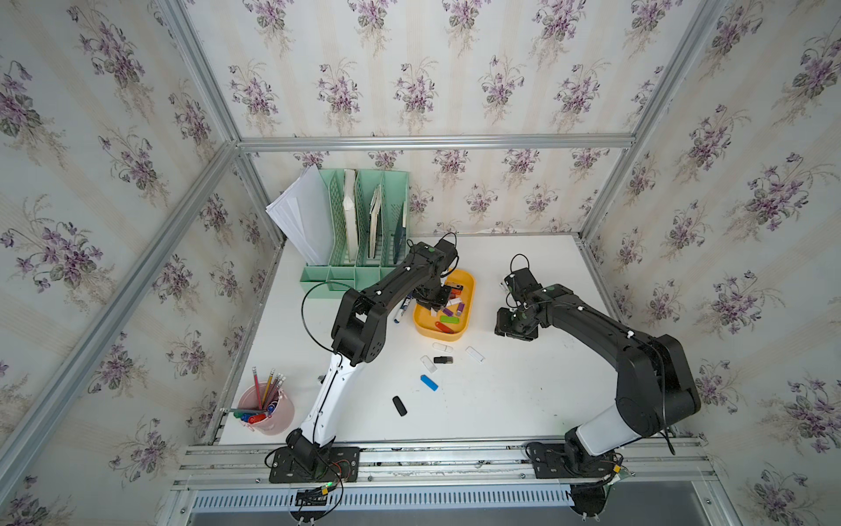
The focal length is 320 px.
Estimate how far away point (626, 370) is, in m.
0.456
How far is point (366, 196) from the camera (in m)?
1.122
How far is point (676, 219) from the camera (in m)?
0.858
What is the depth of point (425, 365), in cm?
90.5
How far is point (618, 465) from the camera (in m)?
0.714
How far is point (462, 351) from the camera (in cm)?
93.5
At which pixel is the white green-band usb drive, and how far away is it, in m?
(447, 348), 0.932 m
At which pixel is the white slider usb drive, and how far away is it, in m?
(419, 392), 0.860 m
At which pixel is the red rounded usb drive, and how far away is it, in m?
(438, 324), 0.984 m
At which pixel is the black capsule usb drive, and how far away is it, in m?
(402, 410), 0.827 m
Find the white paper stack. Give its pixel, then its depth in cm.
(304, 211), 96.5 cm
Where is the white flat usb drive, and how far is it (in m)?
(476, 357), 0.921 m
